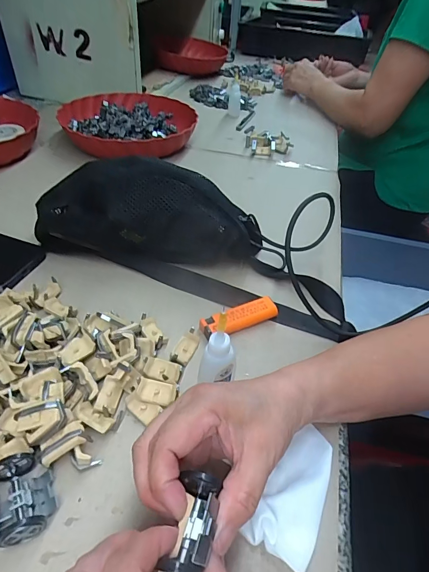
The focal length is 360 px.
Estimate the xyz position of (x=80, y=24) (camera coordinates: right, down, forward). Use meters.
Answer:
(-0.260, -0.508, 0.702)

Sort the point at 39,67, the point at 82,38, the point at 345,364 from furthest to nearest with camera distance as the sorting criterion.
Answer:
the point at 39,67 → the point at 82,38 → the point at 345,364

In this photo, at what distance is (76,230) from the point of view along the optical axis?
39.4 centimetres

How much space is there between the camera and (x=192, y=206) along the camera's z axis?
392 mm

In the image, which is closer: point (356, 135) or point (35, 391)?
point (35, 391)

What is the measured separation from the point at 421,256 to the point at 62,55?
87.0 centimetres

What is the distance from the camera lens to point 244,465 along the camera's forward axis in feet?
0.672

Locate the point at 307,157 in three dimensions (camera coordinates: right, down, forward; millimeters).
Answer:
(172, -236, 666)

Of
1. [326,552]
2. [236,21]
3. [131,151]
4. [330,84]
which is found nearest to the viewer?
[326,552]

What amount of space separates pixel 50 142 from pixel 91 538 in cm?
66.0

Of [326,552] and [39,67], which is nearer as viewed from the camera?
[326,552]

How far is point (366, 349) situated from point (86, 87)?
81.2cm

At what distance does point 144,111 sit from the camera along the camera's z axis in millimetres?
679

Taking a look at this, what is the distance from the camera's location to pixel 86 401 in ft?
0.949

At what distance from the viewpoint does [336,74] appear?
1003mm

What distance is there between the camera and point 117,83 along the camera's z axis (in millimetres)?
777

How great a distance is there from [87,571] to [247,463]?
0.300ft

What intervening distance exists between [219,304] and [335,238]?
0.199 m

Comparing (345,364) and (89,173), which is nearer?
(345,364)

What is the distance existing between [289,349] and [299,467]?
0.112 m

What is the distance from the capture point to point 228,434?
0.217m

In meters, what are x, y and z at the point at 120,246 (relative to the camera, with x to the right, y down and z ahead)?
(-0.103, -0.043, 0.396)

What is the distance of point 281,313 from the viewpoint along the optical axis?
38.3 centimetres
